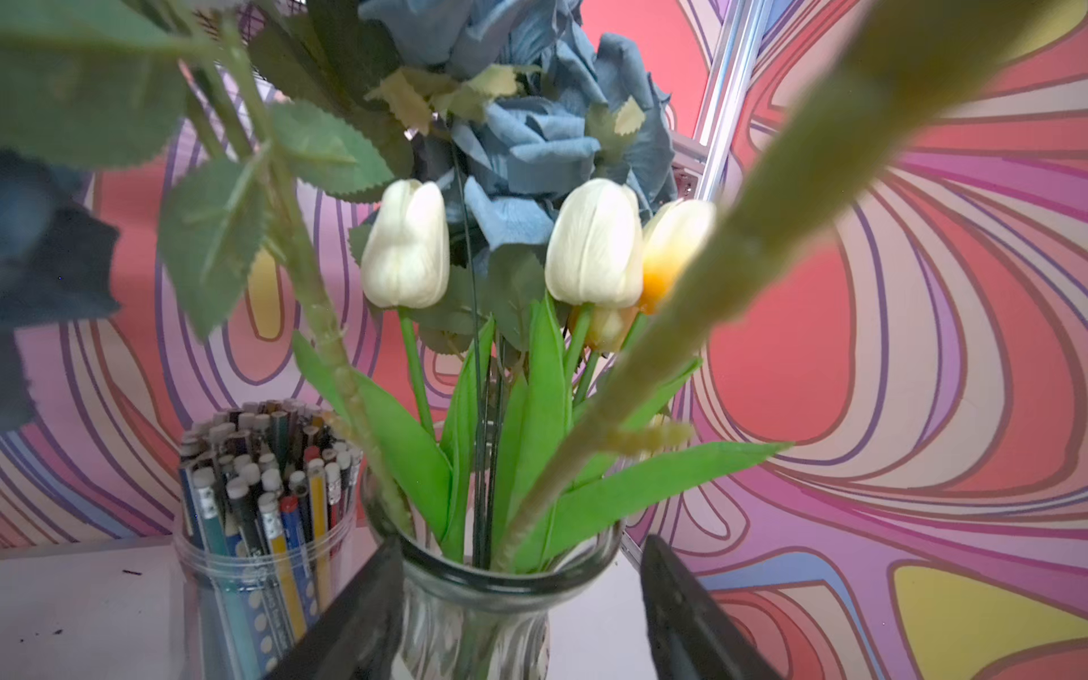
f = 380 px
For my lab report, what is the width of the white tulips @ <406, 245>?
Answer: Around 3.0 centimetres.
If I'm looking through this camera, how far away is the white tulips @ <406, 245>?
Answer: Around 13.2 centimetres.
